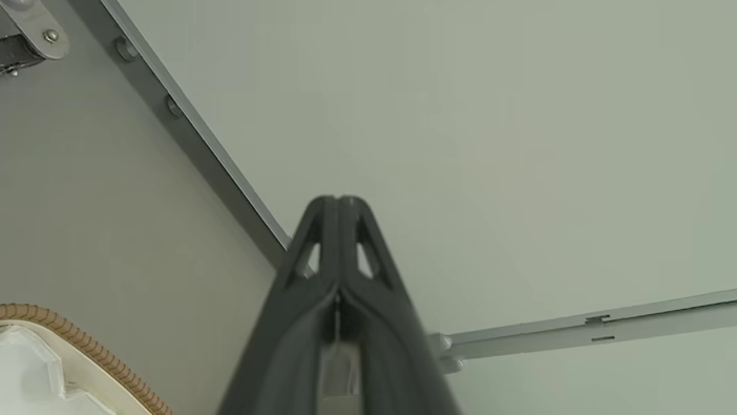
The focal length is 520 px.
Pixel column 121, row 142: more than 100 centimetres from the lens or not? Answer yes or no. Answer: no
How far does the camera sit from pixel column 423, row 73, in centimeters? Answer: 60
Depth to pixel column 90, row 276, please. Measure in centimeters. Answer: 55
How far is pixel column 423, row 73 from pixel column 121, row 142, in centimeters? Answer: 40
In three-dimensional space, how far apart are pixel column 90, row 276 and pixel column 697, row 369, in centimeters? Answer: 93
